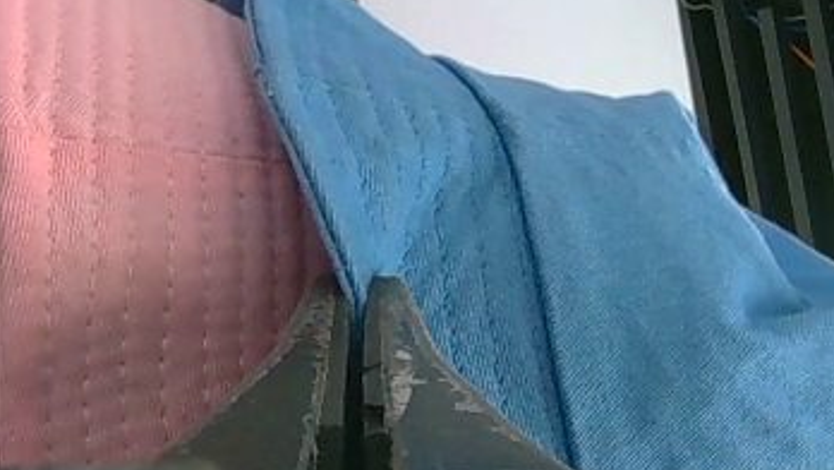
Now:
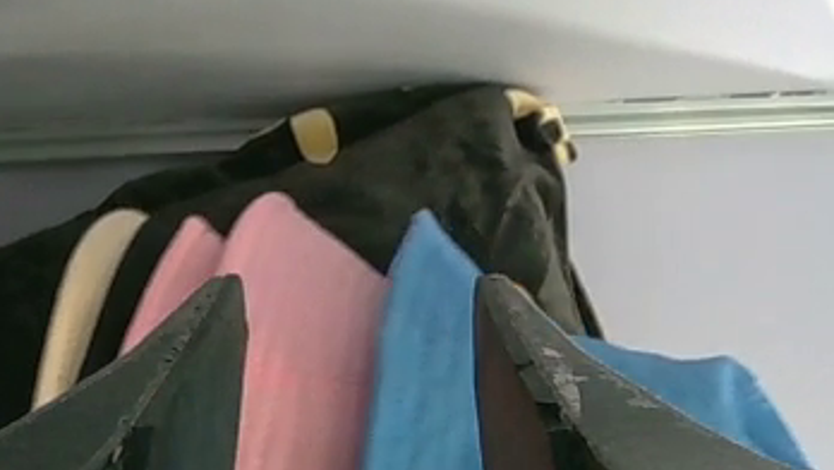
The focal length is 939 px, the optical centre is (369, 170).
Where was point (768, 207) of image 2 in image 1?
out of view
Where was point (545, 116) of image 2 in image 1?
out of view
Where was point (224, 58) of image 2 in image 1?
out of view
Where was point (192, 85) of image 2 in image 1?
out of view
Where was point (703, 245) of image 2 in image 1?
[485, 7]
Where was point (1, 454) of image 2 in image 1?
on the gripper
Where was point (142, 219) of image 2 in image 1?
out of view
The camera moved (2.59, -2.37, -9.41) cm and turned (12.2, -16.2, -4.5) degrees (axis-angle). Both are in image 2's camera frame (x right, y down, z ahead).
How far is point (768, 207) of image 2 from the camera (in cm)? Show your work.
Match in image 1: out of view, so can't triangulate
Depth ≈ 89.9 cm
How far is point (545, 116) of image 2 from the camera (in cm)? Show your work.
Match in image 1: out of view, so can't triangulate
Depth ≈ 81.3 cm
